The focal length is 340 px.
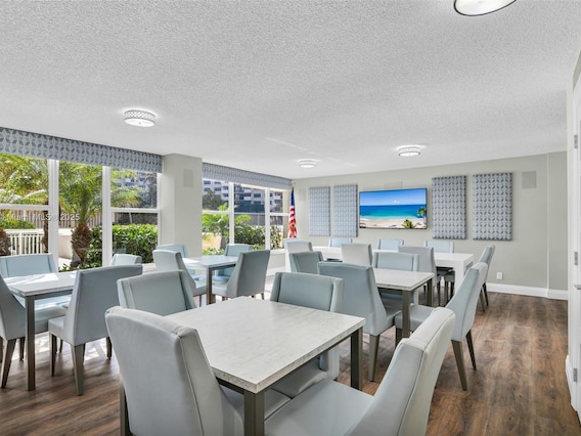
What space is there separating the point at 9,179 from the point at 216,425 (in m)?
4.29

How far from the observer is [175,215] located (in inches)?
207

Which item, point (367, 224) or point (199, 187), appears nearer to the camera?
point (199, 187)

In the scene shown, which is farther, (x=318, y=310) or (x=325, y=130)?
(x=325, y=130)

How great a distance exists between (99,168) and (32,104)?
6.20 ft

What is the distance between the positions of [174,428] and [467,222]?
6125mm

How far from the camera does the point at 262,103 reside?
3.08m

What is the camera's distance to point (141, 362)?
1.17 metres

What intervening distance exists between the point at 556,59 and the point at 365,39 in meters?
1.36

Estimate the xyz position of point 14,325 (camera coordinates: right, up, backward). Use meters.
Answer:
(-1.99, -0.78, -2.40)

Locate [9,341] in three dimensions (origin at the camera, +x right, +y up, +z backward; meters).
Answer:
(-2.03, -0.89, -2.40)

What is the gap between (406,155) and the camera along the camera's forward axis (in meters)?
5.03

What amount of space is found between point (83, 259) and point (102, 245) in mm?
314

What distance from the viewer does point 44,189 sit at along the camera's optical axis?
4192mm

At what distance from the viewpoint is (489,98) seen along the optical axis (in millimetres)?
3047

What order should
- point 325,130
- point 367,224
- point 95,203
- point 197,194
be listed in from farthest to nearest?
1. point 367,224
2. point 197,194
3. point 95,203
4. point 325,130

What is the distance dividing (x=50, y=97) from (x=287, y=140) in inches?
101

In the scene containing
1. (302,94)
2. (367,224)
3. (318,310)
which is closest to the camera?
(318,310)

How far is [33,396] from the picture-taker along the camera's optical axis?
7.49 feet

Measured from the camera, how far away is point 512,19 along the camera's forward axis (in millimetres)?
1898

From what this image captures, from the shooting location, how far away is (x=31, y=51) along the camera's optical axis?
2.06 meters

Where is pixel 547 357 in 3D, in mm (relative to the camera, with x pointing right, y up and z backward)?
(2267, -1234, -3135)

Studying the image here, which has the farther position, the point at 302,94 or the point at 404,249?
the point at 404,249
